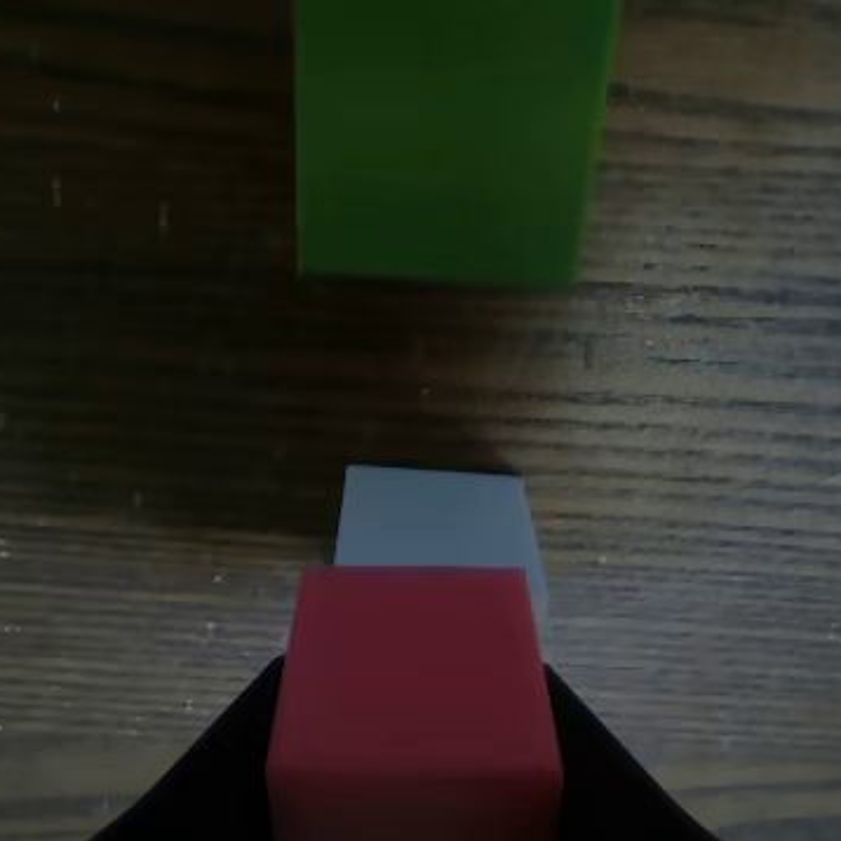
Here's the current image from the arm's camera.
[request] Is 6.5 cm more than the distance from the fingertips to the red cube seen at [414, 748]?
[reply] Yes.
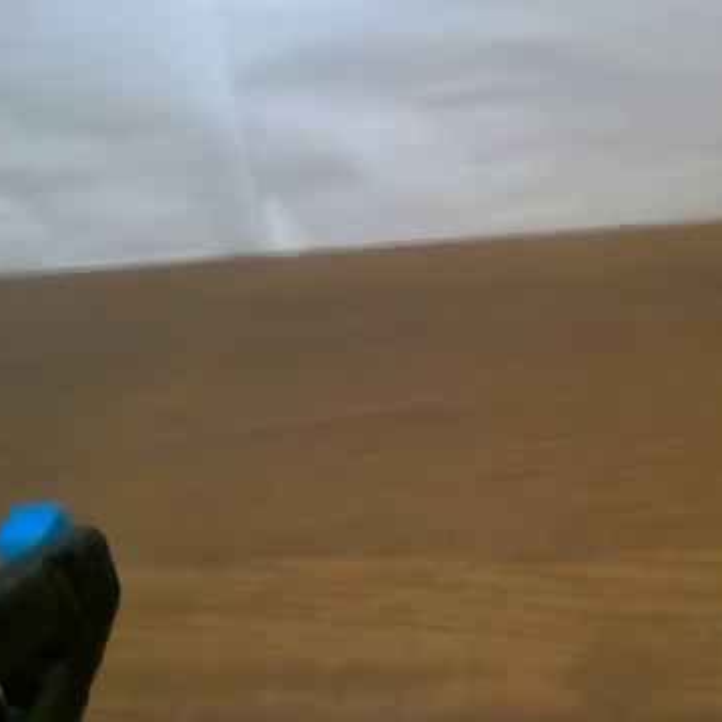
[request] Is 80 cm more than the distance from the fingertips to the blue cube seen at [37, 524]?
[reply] Yes.
